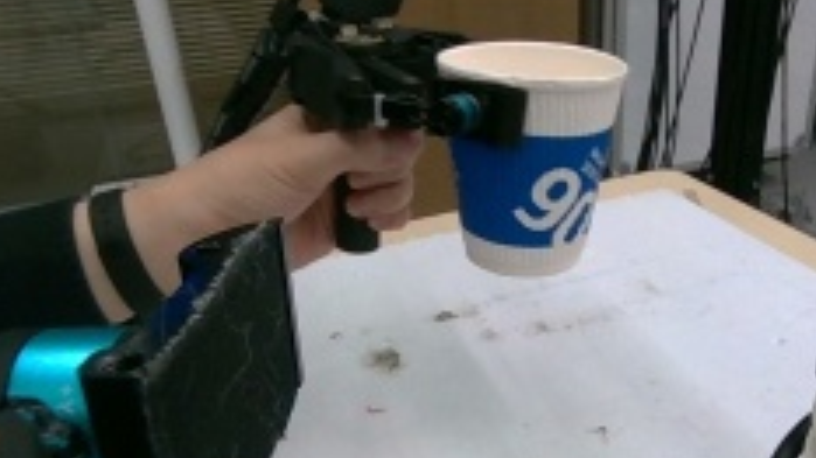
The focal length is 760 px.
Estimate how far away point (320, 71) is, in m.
0.317
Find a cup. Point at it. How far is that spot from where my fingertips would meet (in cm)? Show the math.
Where the fingertips would meet: pixel (560, 351), depth ≈ 11.2 cm
Cup: pixel (530, 180), depth ≈ 32.0 cm
Forward = object depth - fingertip depth = 32.0 - 11.2 = 20.8 cm
Right of the fingertips ≈ 0.4 cm
Down from the fingertips ≈ -6.0 cm
Distance = √(forward² + right² + down²) = √(20.8² + 0.4² + (-6.0)²) = 21.7 cm
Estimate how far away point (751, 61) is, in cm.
149.3
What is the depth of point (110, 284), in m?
0.348
